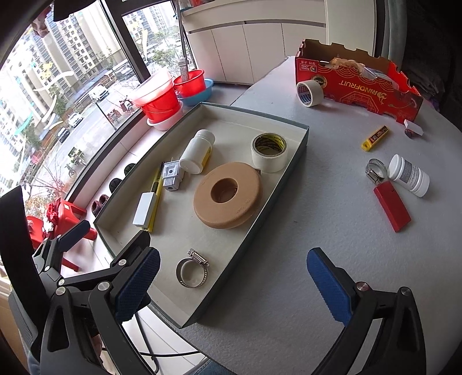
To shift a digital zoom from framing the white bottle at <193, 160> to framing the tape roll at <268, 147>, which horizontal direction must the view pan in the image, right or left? Right.
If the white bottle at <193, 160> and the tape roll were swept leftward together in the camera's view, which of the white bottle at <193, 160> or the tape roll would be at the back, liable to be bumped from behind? The tape roll.
